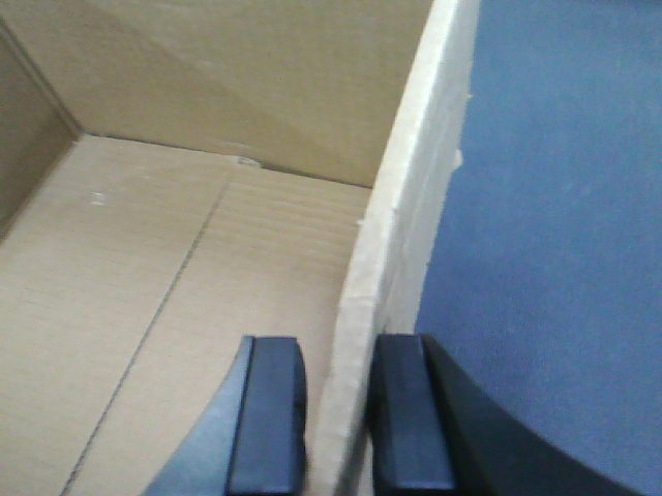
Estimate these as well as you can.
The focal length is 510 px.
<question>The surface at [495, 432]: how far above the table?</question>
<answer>~11.2 inches</answer>
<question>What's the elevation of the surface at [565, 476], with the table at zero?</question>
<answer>~11.5 inches</answer>
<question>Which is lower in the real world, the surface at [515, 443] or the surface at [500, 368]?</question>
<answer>the surface at [500, 368]</answer>
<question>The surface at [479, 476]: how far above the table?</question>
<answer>~11.5 inches</answer>
